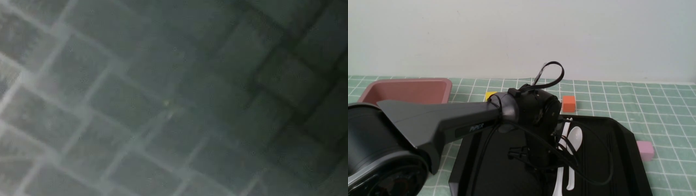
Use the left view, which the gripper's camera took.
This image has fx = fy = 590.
How far away does the point at (70,146) sit from the point where this was shot in cm? 11.9
depth of the point at (20,49)
Report lengths in cm. 11.2
How far into the scene is the point at (100,176), counting from the camera in cm? 12.1
Compute the depth of the point at (227,93) in camera coordinates. Report lengths in cm. 11.4
Guess how far the point at (118,149) is from the lens. Report lengths in cm. 11.9
Tell me how far into the scene the point at (23,29) sits, measured from the camera. Report lengths in cm. 11.0
